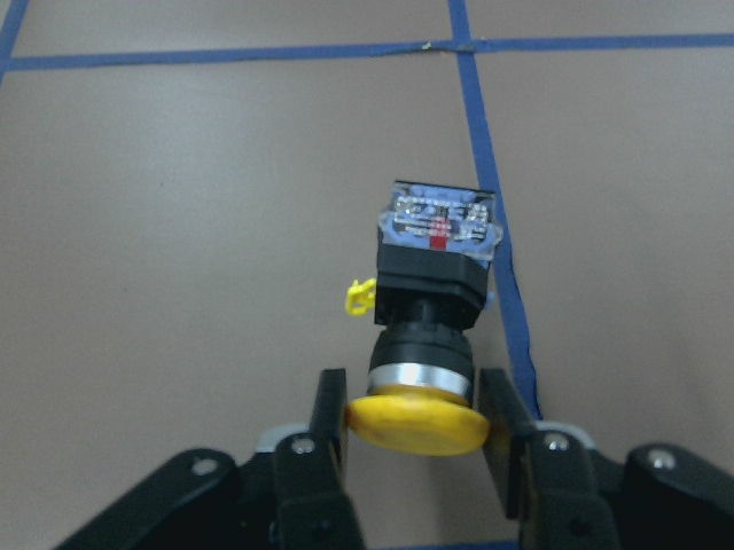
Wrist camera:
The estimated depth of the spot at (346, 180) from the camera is 236 millimetres.
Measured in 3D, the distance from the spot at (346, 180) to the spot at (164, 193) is 79 millimetres.
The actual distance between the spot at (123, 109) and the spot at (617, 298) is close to 237 millimetres.
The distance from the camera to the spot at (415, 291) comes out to 156 millimetres.
